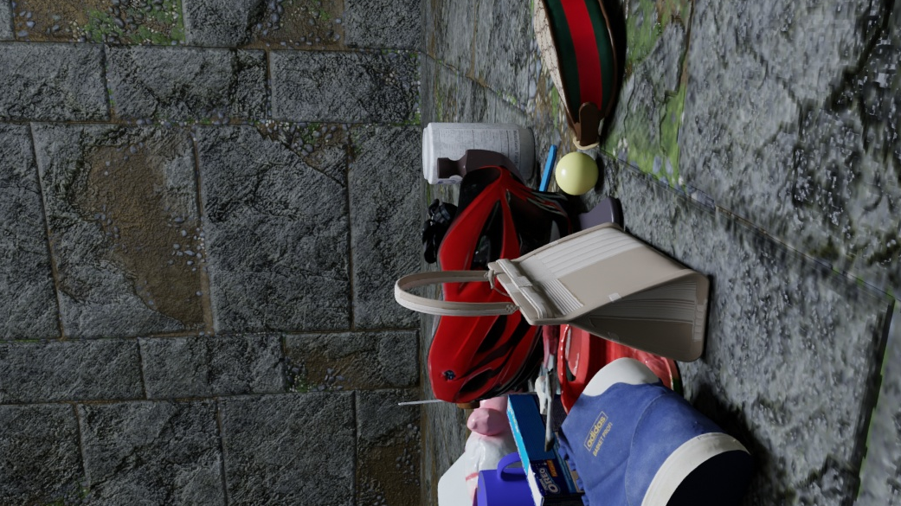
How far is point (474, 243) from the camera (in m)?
0.974
